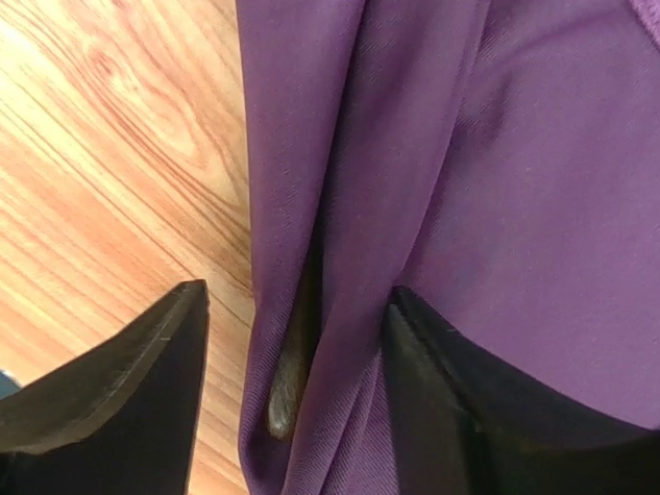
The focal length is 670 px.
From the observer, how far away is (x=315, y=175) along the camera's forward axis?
14.1cm

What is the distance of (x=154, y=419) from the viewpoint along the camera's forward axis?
0.328ft

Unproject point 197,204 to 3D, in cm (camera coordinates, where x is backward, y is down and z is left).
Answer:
(-15.7, -1.0, 3.1)

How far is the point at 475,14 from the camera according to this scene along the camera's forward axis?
0.137 meters

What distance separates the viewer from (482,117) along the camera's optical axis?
0.152 meters

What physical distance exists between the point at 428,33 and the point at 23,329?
4.60 inches

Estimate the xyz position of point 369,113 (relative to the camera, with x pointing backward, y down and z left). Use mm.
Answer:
(-140, -28, -8)

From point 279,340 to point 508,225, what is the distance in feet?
0.198

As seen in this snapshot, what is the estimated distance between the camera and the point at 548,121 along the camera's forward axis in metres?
0.155

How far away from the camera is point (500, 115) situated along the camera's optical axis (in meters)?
0.152

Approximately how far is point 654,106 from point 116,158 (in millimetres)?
125

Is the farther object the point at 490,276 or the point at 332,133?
the point at 490,276

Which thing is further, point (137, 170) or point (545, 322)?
point (545, 322)

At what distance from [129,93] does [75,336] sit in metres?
0.061

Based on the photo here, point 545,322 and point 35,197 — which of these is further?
point 545,322

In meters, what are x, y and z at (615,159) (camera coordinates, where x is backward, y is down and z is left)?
(-0.162, -0.021, -0.068)

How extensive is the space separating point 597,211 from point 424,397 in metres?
0.088

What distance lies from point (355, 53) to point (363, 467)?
10.1cm

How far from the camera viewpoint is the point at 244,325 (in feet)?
0.551

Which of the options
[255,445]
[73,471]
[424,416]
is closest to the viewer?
[73,471]

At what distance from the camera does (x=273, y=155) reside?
139 millimetres

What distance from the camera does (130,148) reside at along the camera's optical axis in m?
0.150

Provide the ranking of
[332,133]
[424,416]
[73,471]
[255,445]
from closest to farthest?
[73,471]
[424,416]
[332,133]
[255,445]
